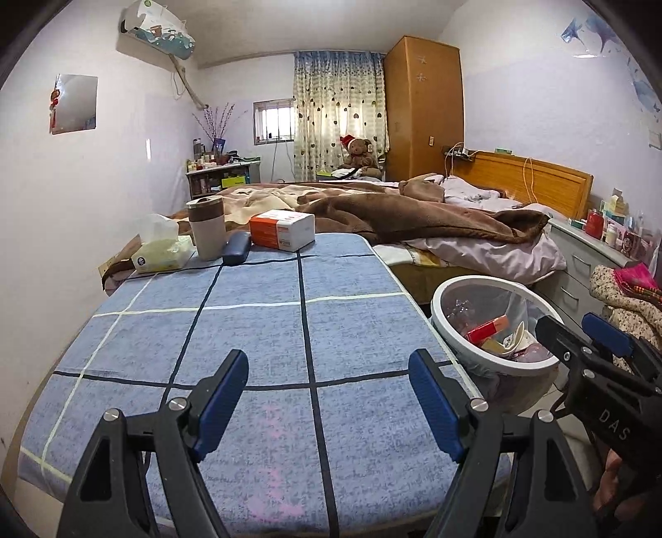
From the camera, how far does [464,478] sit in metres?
0.042

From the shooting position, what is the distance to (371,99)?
2200mm

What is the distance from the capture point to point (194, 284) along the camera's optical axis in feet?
1.403

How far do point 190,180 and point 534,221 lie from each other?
9.273 ft

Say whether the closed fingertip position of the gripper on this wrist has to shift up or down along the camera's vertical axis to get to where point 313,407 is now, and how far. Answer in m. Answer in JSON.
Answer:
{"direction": "down", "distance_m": 0.078}

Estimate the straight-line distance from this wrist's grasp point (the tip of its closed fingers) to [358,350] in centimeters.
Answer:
16.4

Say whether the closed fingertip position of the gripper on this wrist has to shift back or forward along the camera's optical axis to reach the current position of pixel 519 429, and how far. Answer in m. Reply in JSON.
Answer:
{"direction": "back", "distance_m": 0.074}

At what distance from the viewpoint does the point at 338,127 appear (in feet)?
7.882

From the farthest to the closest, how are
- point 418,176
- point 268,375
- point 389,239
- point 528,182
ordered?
point 418,176 → point 528,182 → point 389,239 → point 268,375

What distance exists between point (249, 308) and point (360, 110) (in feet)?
9.223

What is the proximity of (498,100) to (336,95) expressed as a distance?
67.10 inches

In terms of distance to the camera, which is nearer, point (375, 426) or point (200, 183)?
point (375, 426)

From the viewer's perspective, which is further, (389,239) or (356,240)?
(389,239)

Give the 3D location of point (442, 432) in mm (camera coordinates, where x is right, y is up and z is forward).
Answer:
(39, -50, 70)

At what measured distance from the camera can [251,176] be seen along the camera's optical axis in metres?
2.354

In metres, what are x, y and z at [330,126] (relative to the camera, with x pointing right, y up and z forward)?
(0.034, 1.730, 2.390)

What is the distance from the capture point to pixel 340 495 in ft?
0.457

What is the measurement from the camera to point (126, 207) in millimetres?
1307

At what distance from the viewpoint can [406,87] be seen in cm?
164.5

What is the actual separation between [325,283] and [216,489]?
0.333 meters

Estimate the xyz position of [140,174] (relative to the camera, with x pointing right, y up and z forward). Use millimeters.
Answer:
(-1417, 843, 1405)

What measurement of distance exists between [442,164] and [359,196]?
1577 millimetres

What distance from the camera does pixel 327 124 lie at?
2.375m

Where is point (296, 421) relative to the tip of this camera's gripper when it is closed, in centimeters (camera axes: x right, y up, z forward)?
(-2.7, -8.6, 7.2)

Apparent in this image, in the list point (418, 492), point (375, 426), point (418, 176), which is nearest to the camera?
point (418, 492)

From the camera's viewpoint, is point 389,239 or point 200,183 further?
point 200,183

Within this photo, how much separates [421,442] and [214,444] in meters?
0.178
